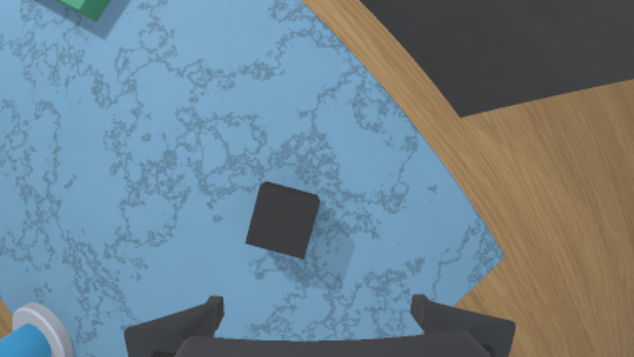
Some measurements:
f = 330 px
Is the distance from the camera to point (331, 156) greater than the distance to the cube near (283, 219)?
yes
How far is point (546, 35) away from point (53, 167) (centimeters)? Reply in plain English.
Measured point to point, point (546, 35) and point (53, 167) are 71.6 centimeters apart.
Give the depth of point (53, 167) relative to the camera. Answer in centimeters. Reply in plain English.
Point (53, 167) appears at a camera distance of 26.1 centimeters.
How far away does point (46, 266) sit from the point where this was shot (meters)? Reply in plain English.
The camera sees point (46, 266) at a depth of 0.266 meters.
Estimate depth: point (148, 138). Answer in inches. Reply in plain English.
From the lens, point (148, 138) is about 10.5 inches away.
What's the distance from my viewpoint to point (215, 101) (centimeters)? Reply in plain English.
Point (215, 101) sits 26.9 centimeters from the camera.
